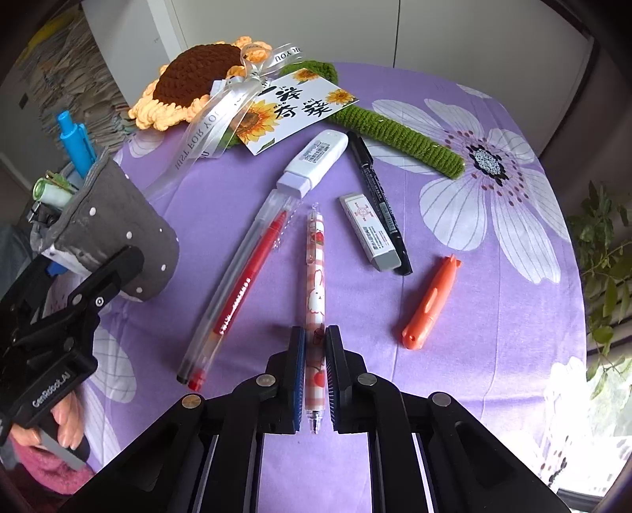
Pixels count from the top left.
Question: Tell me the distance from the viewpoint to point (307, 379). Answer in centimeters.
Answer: 11.7 cm

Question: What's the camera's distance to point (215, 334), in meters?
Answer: 0.134 m

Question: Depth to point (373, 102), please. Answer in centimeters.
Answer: 22.7 cm

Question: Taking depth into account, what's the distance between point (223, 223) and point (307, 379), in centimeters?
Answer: 12.4 cm

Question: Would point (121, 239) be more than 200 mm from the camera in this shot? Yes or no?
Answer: no

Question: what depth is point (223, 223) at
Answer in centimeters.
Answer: 17.1 cm

